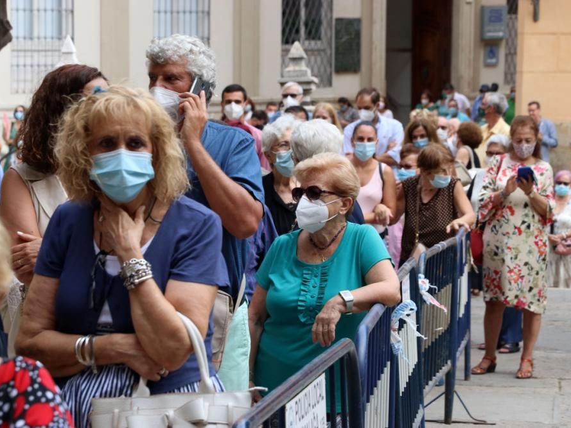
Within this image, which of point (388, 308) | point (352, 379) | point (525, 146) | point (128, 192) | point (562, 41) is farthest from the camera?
point (562, 41)

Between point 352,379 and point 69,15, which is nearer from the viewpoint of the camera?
point 352,379

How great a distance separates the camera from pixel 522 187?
15.0 m

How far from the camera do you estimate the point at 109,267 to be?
19.8 feet

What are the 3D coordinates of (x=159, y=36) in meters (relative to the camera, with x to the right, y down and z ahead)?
(-2.75, -3.88, 47.14)

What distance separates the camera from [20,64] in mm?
45345

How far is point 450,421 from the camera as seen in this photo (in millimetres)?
13217

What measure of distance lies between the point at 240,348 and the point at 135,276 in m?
1.71

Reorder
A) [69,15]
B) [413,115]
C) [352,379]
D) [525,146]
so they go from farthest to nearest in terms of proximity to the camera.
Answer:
[69,15], [413,115], [525,146], [352,379]

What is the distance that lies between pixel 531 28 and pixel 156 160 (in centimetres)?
2846

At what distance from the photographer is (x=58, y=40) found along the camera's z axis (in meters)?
46.1

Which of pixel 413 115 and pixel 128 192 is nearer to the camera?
pixel 128 192

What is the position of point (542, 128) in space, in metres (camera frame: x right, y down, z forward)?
(4.02, -1.35, 33.76)

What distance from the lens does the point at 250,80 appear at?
50.3m

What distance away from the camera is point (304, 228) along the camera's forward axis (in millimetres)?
9099

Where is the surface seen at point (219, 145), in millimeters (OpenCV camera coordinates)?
(-243, -250, 7925)

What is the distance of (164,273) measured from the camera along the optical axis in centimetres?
602

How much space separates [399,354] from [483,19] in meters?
46.6

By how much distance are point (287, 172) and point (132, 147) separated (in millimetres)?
5770

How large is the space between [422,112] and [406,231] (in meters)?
5.92

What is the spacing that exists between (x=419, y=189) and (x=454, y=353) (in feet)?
8.49

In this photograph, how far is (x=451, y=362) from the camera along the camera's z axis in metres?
12.9

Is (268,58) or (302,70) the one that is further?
(268,58)
